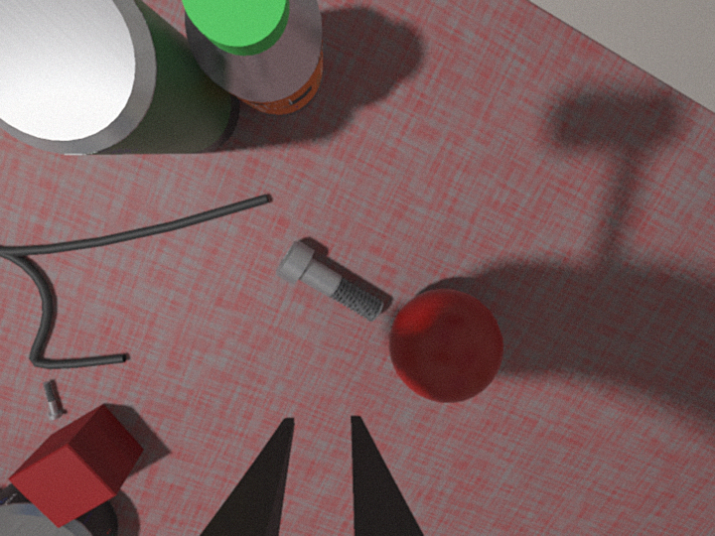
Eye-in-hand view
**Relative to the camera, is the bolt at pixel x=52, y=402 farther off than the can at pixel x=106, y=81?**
yes

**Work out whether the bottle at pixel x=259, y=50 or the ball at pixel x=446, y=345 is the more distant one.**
the ball

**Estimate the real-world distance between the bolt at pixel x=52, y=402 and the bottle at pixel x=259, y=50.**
roughly 269 millimetres

